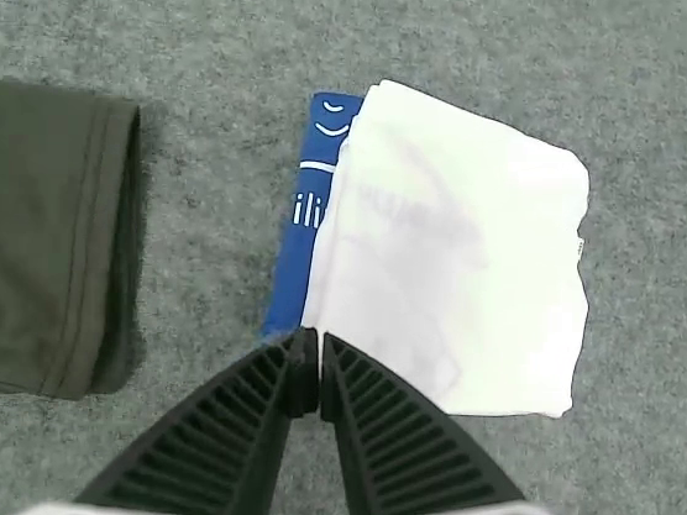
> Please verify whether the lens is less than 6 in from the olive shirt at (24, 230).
no
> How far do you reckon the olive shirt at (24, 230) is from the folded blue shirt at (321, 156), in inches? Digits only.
6.3
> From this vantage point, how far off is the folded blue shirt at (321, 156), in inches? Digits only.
12.6
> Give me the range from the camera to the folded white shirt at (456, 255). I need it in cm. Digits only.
29.4
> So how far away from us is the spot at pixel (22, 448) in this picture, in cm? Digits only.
27.5
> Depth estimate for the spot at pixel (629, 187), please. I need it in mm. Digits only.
414
